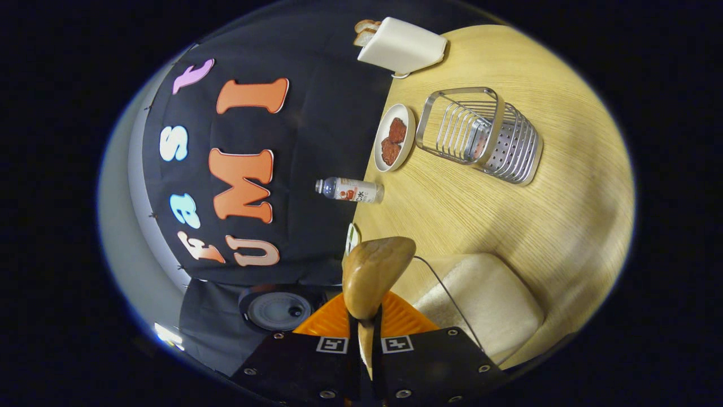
<question>As seen in the photo, which lies farther from the camera: the spot at (272, 95) or the wooden spoon at (372, 277)?</question>
<answer>the spot at (272, 95)</answer>
<question>As seen in the photo, which lies farther from the camera: the spot at (441, 243) or the spot at (253, 98)?</question>
<answer>the spot at (253, 98)</answer>
<question>Tell me the distance between the camera and the spot at (216, 138).</question>
<answer>485mm</answer>
<question>Distance of the spot at (328, 184) from the lens?</question>
<answer>455mm</answer>
<question>Work out how far the spot at (310, 262) is from the camera's viewpoint.</question>
<answer>962mm</answer>
<question>Find the depth of the spot at (232, 232).</question>
<answer>717mm</answer>
<question>Next, the distance between the wooden spoon at (372, 277) and the spot at (441, 243).</question>
<answer>212mm</answer>
